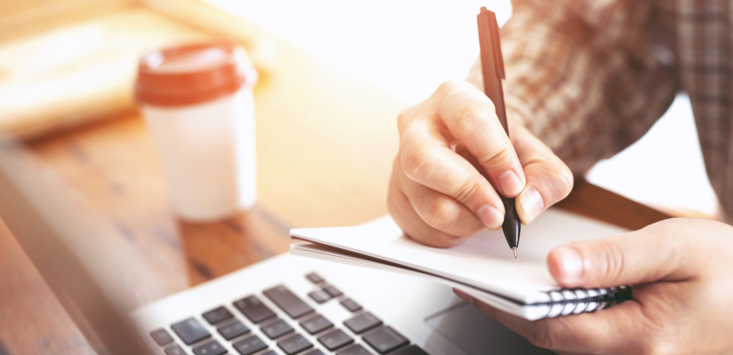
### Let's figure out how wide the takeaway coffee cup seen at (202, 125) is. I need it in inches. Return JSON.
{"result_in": 2.9}

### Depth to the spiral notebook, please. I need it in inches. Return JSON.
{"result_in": 16.4}

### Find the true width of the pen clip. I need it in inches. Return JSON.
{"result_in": 0.2}

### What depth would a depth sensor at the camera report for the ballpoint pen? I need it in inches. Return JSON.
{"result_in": 18.4}

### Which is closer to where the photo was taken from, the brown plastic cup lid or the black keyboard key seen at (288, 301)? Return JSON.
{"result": "black keyboard key"}

